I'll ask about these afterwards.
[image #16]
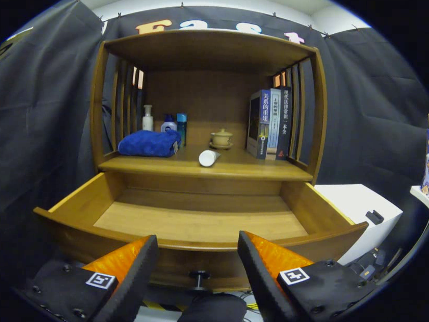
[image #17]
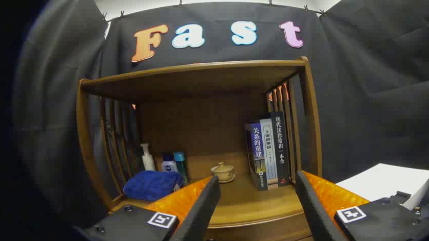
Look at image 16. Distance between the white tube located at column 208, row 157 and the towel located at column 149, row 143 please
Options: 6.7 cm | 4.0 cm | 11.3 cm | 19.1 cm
19.1 cm
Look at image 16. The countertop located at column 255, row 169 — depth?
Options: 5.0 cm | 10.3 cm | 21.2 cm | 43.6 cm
43.6 cm
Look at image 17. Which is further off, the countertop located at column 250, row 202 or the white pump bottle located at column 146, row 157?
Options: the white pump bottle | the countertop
the white pump bottle
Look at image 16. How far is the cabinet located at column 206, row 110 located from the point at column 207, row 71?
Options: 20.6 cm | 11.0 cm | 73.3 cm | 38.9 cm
20.6 cm
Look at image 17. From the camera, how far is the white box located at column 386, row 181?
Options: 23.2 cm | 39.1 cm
39.1 cm
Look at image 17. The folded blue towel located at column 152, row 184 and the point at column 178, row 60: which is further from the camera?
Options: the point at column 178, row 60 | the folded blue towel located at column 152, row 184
the point at column 178, row 60
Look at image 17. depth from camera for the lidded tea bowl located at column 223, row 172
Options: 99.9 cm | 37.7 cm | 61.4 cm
61.4 cm
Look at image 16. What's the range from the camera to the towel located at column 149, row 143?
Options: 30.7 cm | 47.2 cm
47.2 cm
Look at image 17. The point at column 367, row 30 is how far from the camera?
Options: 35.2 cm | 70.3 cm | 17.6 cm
70.3 cm
